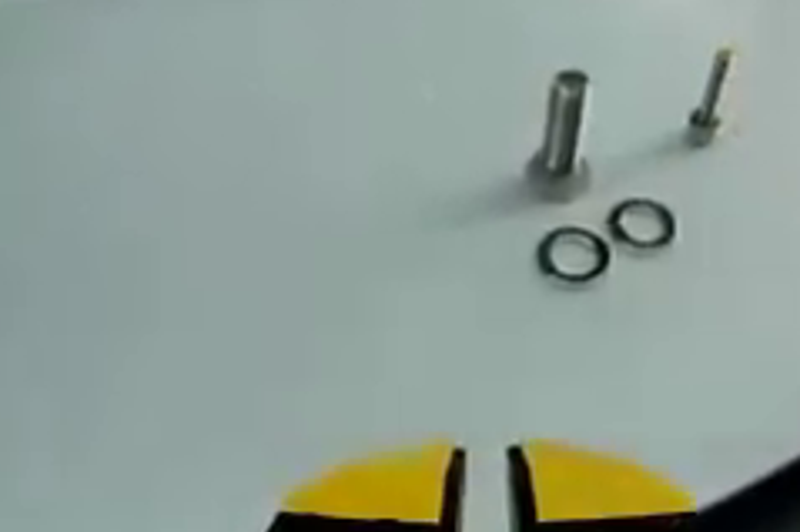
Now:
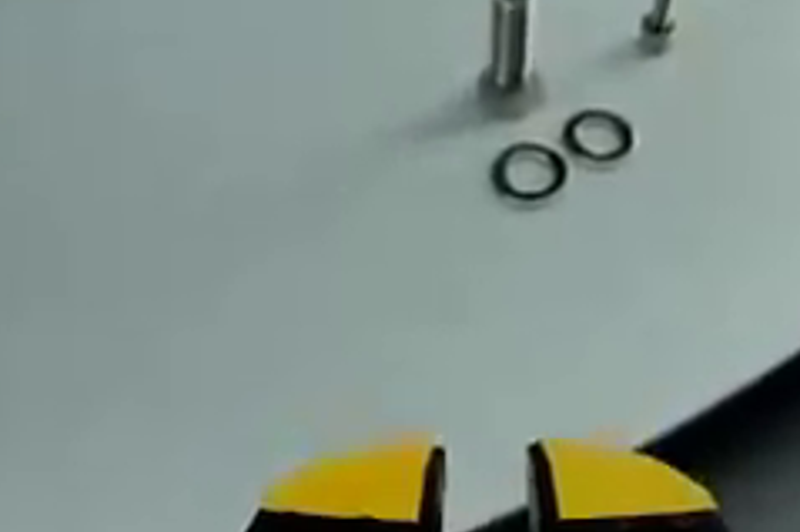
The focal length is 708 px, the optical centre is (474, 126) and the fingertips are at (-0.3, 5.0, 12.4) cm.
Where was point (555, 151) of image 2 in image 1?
[600, 236]
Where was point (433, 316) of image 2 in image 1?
[469, 386]
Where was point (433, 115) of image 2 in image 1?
[481, 192]
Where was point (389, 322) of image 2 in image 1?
[426, 389]
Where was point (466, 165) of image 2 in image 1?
[511, 243]
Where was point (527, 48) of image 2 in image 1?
[579, 135]
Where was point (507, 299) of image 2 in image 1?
[543, 375]
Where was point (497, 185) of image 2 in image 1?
[540, 265]
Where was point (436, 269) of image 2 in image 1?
[476, 341]
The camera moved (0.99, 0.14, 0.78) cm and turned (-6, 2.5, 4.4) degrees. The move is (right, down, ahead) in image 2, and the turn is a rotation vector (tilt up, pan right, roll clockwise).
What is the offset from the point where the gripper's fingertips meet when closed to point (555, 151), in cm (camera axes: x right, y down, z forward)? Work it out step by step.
Same point in image 1: (600, 236)
Lens distortion: too large to triangulate
Estimated depth ≈ 33.8 cm
Right of the camera = (x - centre x) · depth / focal length = (555 - 474) · 33.8 / 708 = 3.9 cm
Down from the camera = (y - centre y) · depth / focal length = (151 - 126) · 33.8 / 708 = 1.2 cm
From the fingertips = (right, down, depth) - fingertips = (3.9, 1.2, 33.8) - (-0.3, 5.0, 12.4) = (4.2, -3.8, 21.4) cm
Between the fingers? no
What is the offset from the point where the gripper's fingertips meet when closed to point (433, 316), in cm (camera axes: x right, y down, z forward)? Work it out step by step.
Same point in image 1: (469, 386)
Lens distortion: too large to triangulate
Estimated depth ≈ 28.2 cm
Right of the camera = (x - centre x) · depth / focal length = (433 - 474) · 28.2 / 708 = -1.6 cm
Down from the camera = (y - centre y) · depth / focal length = (316 - 126) · 28.2 / 708 = 7.6 cm
From the fingertips = (right, down, depth) - fingertips = (-1.6, 7.6, 28.2) - (-0.3, 5.0, 12.4) = (-1.3, 2.6, 15.8) cm
Between the fingers? no
